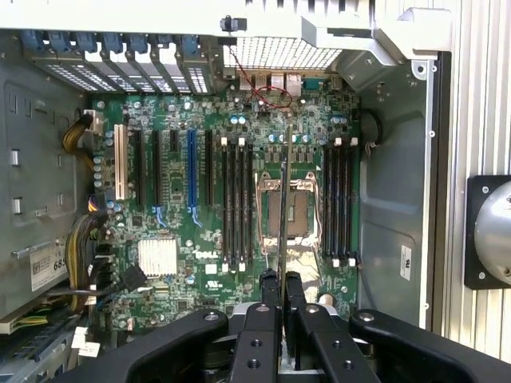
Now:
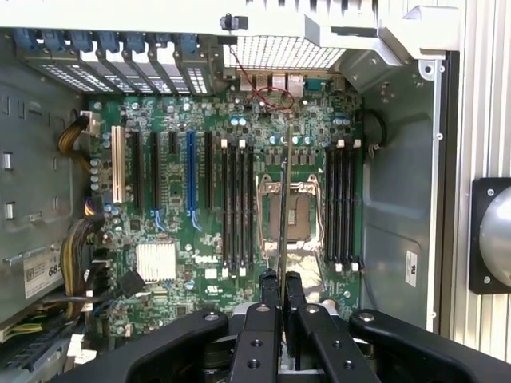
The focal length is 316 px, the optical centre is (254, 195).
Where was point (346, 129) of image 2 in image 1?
[343, 128]
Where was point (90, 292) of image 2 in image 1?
[94, 286]
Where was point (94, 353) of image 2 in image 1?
[97, 345]
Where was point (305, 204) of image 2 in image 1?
[303, 201]
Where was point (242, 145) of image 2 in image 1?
[241, 143]
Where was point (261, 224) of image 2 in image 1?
[260, 221]
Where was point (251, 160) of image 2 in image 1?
[250, 158]
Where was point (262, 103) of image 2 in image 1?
[261, 102]
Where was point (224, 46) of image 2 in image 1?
[224, 47]
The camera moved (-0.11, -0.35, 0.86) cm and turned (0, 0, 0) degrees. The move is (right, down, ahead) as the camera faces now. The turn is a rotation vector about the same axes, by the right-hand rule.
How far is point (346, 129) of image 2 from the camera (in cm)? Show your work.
In image 1: (343, 128)
Lens distortion: small
With the camera's turn undone = (343, 128) rotated by (0, 0, 0) degrees = (343, 128)
Shift in x = 343 − 346 = -3 px, too small to triangulate
Estimated depth ≈ 37.9 cm
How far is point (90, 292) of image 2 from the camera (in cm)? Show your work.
In image 1: (94, 286)
Lens distortion: small
With the camera's turn undone = (94, 286) rotated by (0, 0, 0) degrees = (94, 286)
Shift in y = 286 − 292 = -6 px, too small to triangulate
Estimated depth ≈ 31.9 cm
